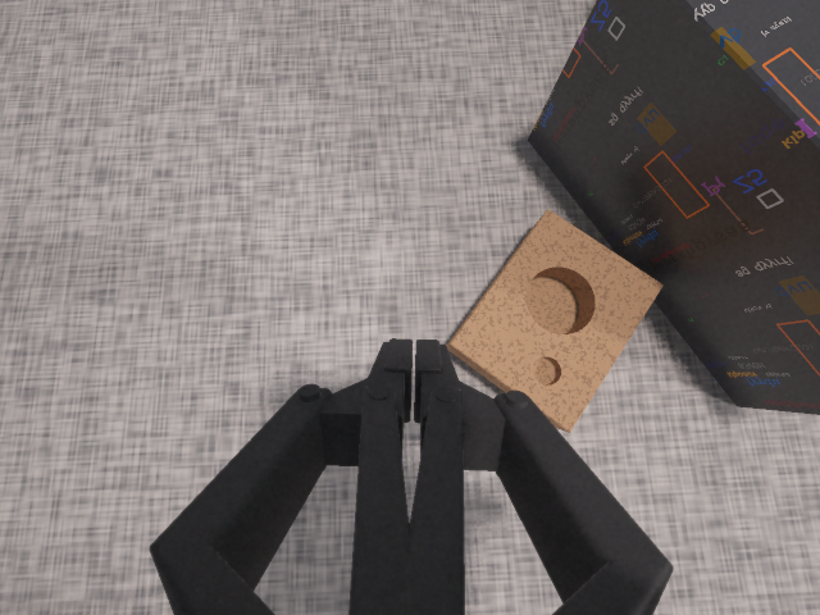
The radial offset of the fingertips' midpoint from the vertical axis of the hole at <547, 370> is 5 cm.
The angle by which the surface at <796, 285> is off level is 90°.
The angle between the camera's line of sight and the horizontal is 79°.
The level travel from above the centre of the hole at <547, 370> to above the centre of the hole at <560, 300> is 3 cm.
